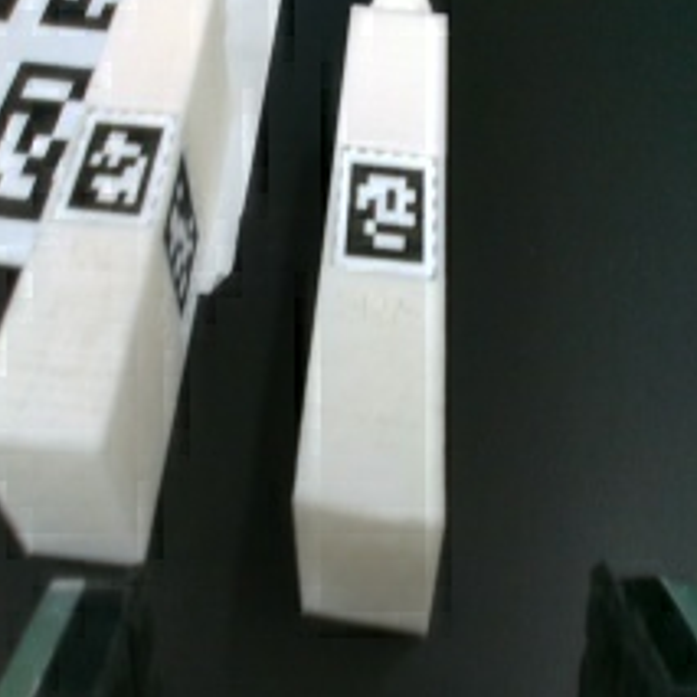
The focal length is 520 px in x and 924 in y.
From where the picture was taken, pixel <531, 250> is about 0.168 m away.
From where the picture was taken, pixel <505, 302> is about 0.160 m away.
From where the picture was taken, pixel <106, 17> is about 0.215 m away.
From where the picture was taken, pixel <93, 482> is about 0.113 m away.
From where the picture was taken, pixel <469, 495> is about 0.136 m away.
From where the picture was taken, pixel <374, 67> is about 0.153 m away.
